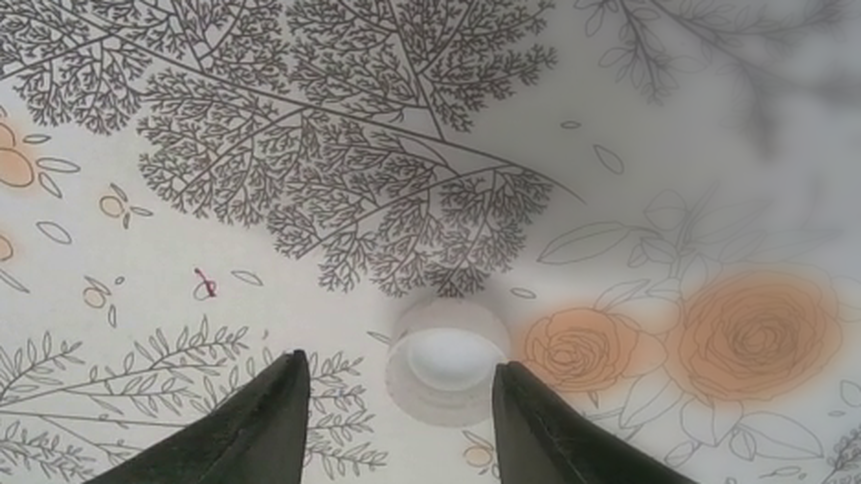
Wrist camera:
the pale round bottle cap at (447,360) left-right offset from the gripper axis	Right by 0.012 m
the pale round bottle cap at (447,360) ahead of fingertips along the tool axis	0.021 m
